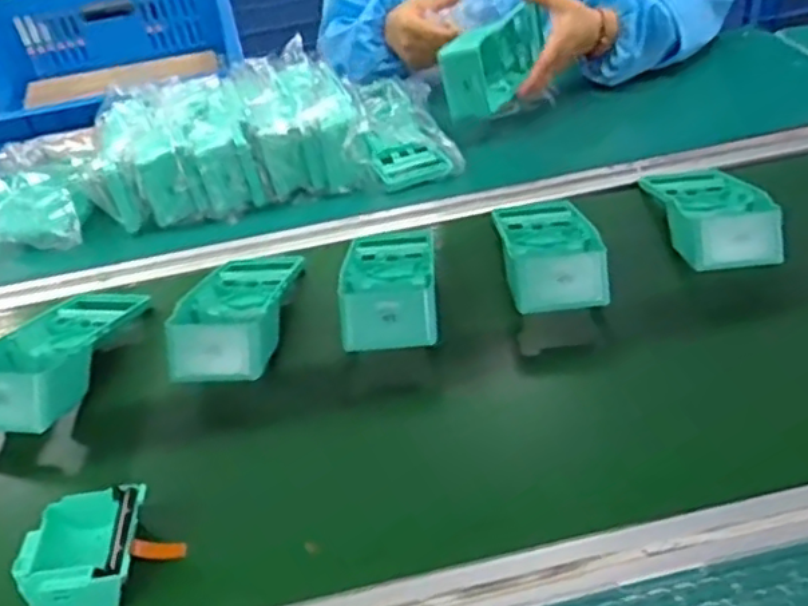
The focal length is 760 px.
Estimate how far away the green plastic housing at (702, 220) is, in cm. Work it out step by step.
Edges: (640, 180), (783, 261)
Actual span ≈ 15.8 cm
Span in pixels = √((783 − 640)² + (261 − 180)²) = 164 px
Distance from the camera = focal length × actual span / span in pixels = 760 × 15.8 / 164 = 73.2 cm
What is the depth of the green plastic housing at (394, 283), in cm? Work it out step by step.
Edges: (387, 233), (387, 350)
Actual span ≈ 10.4 cm
Span in pixels = 350 − 233 = 117 px
Distance from the camera = focal length × actual span / span in pixels = 760 × 10.4 / 117 = 67.6 cm
